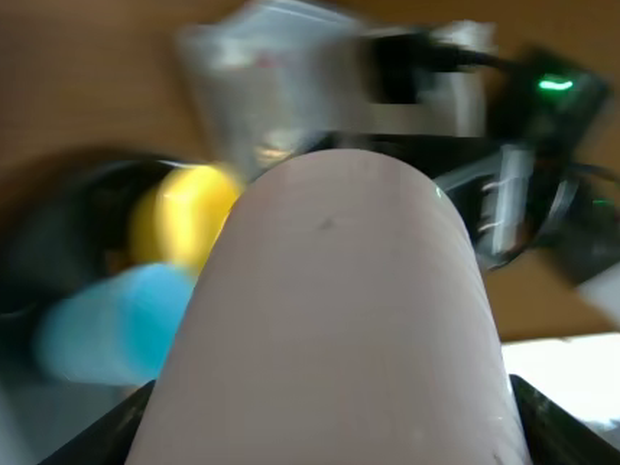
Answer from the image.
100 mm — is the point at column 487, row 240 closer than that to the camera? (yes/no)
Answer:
No.
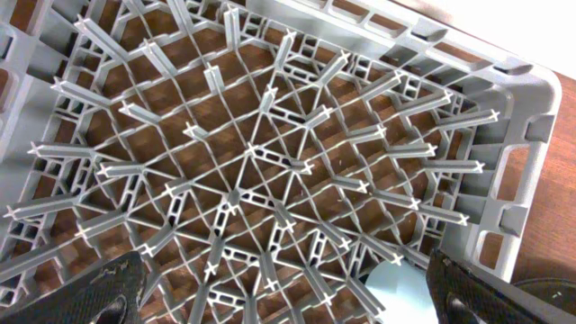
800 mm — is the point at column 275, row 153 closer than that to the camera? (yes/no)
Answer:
Yes.
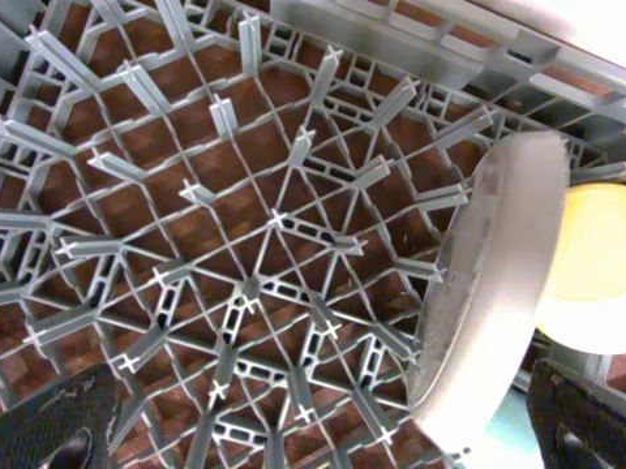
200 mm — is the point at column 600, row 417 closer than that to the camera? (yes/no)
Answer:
Yes.
